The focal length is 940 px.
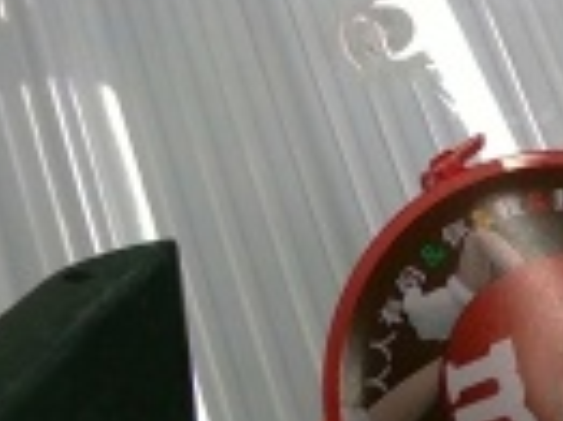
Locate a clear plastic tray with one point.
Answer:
(242, 32)

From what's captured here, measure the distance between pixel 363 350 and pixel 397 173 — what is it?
9.2 cm

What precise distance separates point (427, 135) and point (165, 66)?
6.2 centimetres

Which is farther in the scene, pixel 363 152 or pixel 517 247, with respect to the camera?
pixel 363 152

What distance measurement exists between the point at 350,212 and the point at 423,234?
0.084 metres

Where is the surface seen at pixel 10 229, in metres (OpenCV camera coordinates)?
(-0.056, 0.004, 0.221)

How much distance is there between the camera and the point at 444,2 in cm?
22.0

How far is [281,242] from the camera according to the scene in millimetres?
210

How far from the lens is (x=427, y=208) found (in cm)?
12.6

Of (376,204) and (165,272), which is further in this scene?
(376,204)

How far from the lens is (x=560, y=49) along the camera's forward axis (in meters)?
0.212

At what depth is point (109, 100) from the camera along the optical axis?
0.742 feet

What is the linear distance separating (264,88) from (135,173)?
0.034 m

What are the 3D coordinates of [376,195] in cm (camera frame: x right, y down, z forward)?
(2.2, -0.3, 21.0)

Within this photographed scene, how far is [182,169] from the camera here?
0.219m

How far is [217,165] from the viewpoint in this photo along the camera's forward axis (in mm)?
218

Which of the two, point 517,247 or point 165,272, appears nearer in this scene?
point 165,272

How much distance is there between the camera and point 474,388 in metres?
0.118
